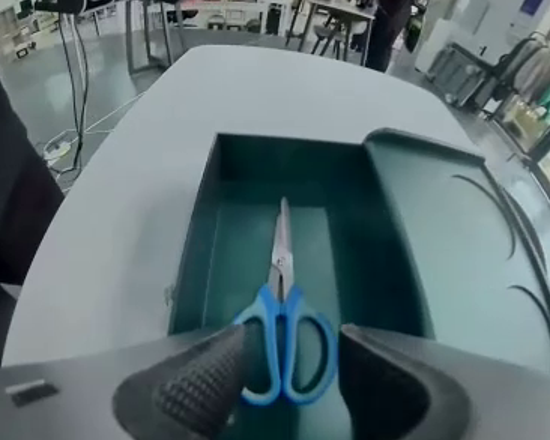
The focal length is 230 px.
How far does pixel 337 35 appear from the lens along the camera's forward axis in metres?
1.72

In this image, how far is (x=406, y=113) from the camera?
0.36 m

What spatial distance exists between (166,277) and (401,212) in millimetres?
180

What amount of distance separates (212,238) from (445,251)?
0.17m

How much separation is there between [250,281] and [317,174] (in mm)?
114

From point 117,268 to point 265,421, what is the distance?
0.518ft

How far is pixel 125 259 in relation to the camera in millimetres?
170

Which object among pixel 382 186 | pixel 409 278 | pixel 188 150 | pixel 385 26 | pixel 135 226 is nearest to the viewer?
pixel 409 278

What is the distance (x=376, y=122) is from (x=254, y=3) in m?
3.63

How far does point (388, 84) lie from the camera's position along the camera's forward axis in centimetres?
42.5

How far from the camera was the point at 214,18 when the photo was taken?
2.54 m

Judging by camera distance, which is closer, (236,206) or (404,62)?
(236,206)

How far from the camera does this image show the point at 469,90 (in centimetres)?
227.5

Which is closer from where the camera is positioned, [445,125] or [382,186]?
[382,186]

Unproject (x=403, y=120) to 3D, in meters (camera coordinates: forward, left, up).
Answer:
(0.345, -0.227, 0.177)

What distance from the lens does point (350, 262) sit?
181mm

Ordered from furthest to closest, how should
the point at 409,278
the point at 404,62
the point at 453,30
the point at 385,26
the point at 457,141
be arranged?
1. the point at 404,62
2. the point at 453,30
3. the point at 385,26
4. the point at 457,141
5. the point at 409,278

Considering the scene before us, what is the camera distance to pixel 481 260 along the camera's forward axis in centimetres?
12.5

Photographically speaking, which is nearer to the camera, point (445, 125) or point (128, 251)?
point (128, 251)

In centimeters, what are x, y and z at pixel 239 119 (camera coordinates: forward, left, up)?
(28.0, 4.7, 13.1)

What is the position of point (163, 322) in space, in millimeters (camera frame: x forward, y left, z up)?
(151, 82, -75)

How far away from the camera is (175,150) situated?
0.24 meters

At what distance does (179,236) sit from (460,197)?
0.24 m
